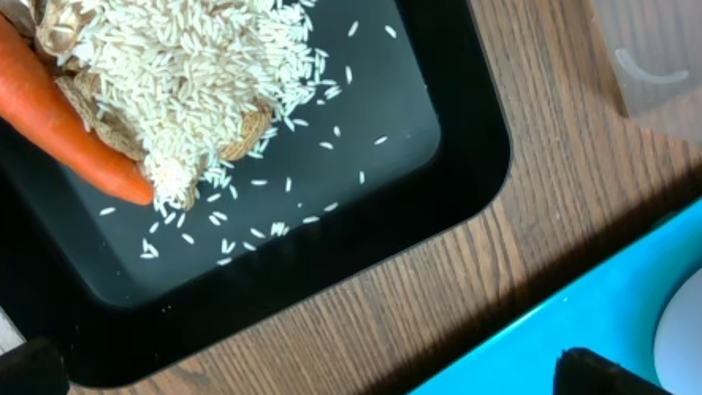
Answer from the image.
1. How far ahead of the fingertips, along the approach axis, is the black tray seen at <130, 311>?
Something like 10.3 cm.
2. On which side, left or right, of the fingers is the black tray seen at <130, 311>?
I'd say left.
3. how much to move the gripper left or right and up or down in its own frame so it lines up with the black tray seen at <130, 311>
It's 7.7 cm left and 7.3 cm down.
